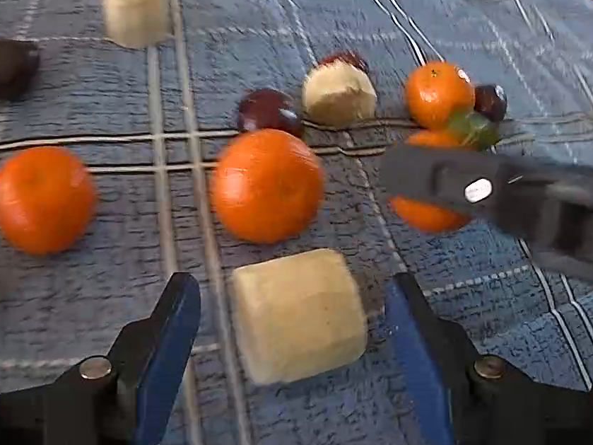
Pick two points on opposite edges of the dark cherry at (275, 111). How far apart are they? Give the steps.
Physical span ≈ 2.4 cm
Endpoints: (237, 108), (298, 113)
Span in the image = √((298 − 237)² + (113 − 108)²) = 61 px
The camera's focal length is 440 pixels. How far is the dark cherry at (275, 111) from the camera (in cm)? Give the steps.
Distance = focal length × physical span / span in the image = 440 × 2.4 / 61 = 17.3 cm
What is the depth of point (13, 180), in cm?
11.5
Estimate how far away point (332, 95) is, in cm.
18.2
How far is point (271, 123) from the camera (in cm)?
16.4
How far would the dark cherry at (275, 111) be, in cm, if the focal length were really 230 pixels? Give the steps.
Distance = focal length × physical span / span in the image = 230 × 2.4 / 61 = 9.0 cm
